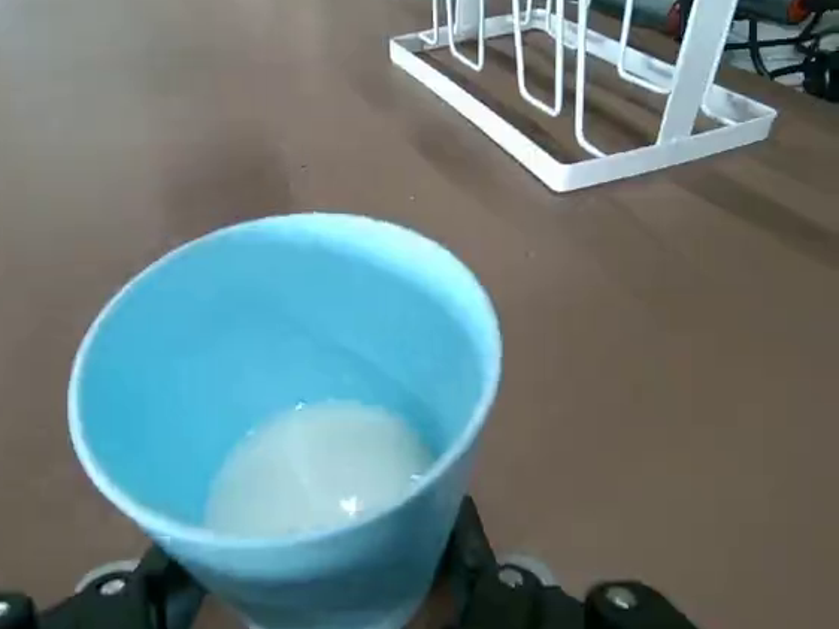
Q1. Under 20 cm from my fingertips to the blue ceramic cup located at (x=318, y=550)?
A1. yes

